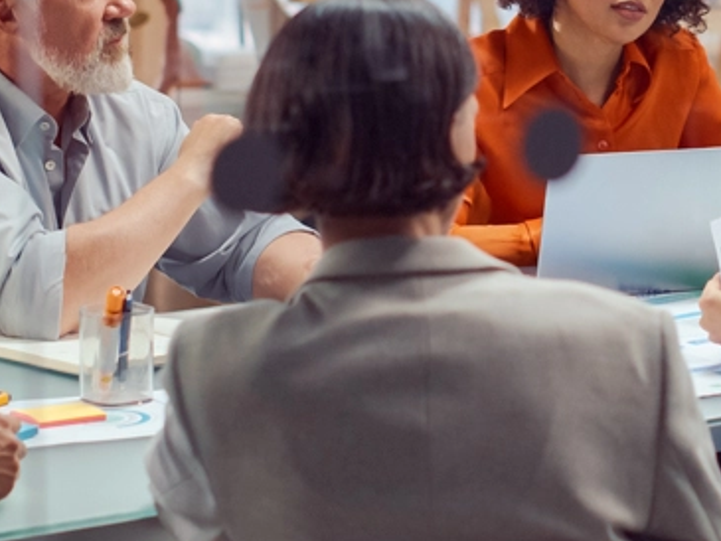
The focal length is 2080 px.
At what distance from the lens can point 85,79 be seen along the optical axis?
2243 mm

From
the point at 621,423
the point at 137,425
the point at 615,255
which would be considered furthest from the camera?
the point at 615,255

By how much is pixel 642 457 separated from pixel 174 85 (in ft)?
7.78

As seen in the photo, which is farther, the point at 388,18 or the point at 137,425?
the point at 137,425

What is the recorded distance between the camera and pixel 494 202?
2.41m

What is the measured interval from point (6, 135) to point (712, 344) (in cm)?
76

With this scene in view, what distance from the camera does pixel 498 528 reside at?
1416 mm

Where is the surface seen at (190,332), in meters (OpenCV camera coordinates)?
(-0.11, 0.04, 1.43)

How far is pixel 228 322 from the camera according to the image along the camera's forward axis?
4.73 feet

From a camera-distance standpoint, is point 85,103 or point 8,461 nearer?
point 8,461

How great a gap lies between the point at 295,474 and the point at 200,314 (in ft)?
0.46

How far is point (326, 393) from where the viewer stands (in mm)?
1403

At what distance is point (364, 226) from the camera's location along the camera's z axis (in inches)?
57.3

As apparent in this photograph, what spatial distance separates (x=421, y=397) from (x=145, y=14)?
2.38m

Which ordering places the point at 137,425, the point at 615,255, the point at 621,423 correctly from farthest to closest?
the point at 615,255 → the point at 137,425 → the point at 621,423

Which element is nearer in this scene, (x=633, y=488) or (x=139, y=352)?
(x=633, y=488)

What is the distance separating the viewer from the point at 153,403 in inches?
75.5

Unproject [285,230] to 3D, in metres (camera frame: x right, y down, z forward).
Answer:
(-0.08, -0.04, 2.30)

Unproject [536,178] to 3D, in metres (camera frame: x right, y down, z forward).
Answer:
(0.20, -0.11, 2.40)

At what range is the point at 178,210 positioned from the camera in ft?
7.05

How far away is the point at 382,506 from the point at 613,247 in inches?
33.3

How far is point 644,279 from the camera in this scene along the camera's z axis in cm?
224

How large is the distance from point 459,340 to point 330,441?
11 cm
